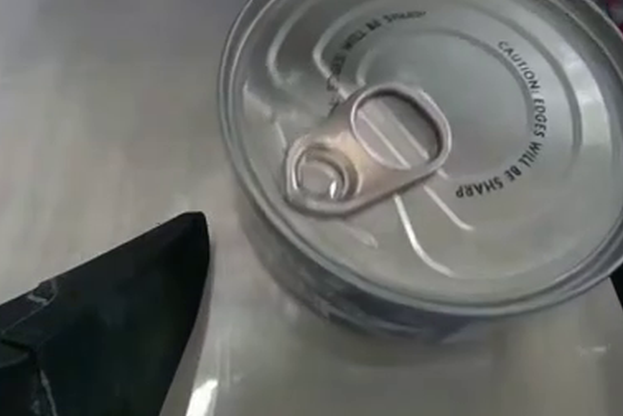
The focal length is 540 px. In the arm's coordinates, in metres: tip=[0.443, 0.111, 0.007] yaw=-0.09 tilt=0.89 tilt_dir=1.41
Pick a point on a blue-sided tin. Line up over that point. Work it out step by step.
Blue-sided tin: pixel (440, 126)
Spot straight below the gripper: (420, 243)
Error right in the picture: about -0.001 m
Error up in the picture: about 0.012 m
Picture right, in the arm's axes = (cos(yaw), sin(yaw)) = (cos(-0.09), sin(-0.09)) = (0.996, -0.090)
Picture up, in the arm's axes = (-sin(yaw), cos(yaw)) = (0.090, 0.996)
Move = error right * picture right + error up * picture up = -0.001 * (0.996, -0.090) + 0.012 * (0.090, 0.996) = (0.000, 0.012) m
New position = tip + move = (0.443, 0.111) + (0.000, 0.012) = (0.443, 0.123) m
Length of the move = sqrt(0.000^2 + 0.012^2) = 0.012 m
Lined up before moving (within 0.02 m)? 0.012 < 0.02, so yes
